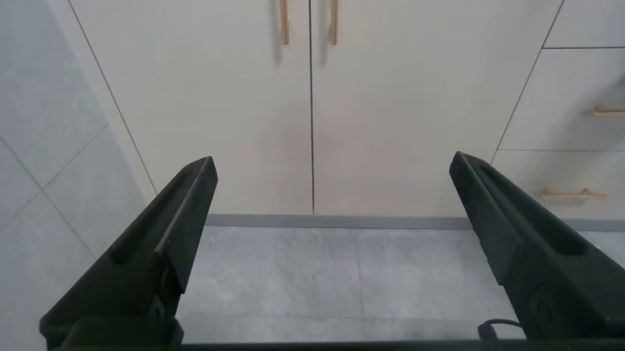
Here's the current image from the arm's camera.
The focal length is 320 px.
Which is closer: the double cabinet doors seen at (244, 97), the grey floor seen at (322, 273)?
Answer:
double cabinet doors
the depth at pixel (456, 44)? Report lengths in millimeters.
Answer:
576
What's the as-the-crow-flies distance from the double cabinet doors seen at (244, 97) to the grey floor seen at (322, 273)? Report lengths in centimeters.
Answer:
51.8
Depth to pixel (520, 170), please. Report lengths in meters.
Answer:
0.784
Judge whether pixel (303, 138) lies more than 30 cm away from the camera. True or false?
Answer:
true
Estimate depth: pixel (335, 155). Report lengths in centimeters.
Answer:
75.0
